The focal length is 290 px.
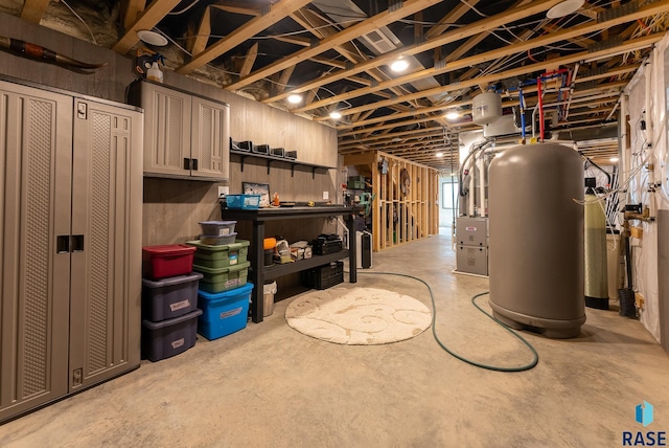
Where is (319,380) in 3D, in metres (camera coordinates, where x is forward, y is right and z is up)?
(1.88, -0.10, -1.01)

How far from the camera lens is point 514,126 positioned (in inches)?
164

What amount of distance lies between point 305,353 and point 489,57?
9.83ft

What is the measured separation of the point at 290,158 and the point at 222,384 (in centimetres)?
269

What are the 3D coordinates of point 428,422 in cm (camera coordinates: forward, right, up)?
(151, 49, -103)

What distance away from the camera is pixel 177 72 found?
287cm

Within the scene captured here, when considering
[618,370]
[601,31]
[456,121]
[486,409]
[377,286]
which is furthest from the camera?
[456,121]

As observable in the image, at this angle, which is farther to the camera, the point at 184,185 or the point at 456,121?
the point at 456,121

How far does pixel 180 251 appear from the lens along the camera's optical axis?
7.43 feet

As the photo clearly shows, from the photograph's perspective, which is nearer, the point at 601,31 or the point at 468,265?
the point at 601,31

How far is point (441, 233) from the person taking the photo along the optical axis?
11.4m

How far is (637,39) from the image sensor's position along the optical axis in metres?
2.37

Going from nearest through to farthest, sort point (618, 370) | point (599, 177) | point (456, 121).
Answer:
point (618, 370)
point (456, 121)
point (599, 177)

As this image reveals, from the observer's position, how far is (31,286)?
1.59 metres

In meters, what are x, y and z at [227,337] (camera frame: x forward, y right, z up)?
(2.53, -0.93, -0.99)

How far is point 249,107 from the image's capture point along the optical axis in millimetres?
3516

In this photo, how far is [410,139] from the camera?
251 inches

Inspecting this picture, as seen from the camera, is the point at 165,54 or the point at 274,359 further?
the point at 165,54

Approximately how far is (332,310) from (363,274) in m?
1.72

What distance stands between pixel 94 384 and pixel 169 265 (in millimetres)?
835

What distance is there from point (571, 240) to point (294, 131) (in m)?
3.40

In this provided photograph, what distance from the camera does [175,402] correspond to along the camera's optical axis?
167 cm

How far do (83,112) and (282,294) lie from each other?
2.69m
